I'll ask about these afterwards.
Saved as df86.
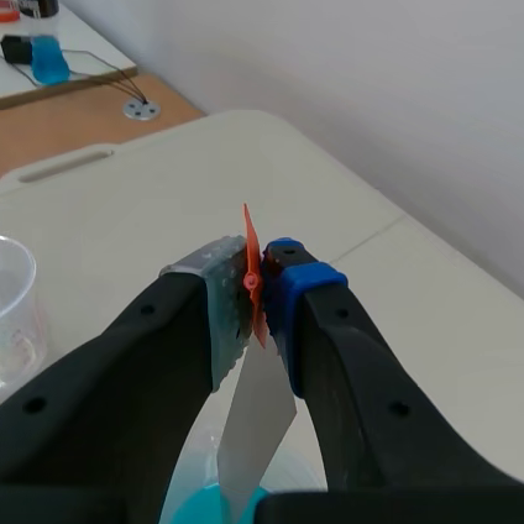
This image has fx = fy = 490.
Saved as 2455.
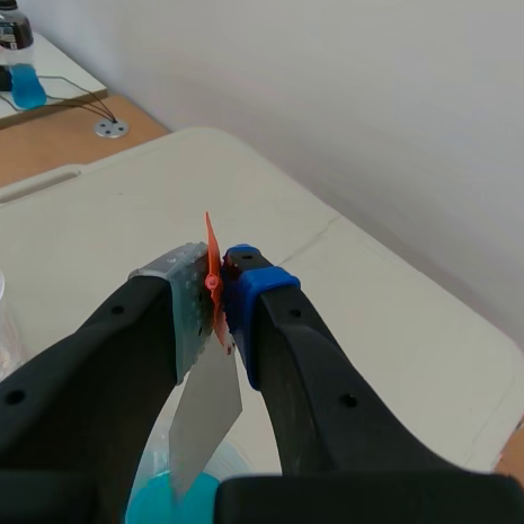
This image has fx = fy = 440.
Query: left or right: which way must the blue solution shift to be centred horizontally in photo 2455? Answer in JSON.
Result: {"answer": "right"}
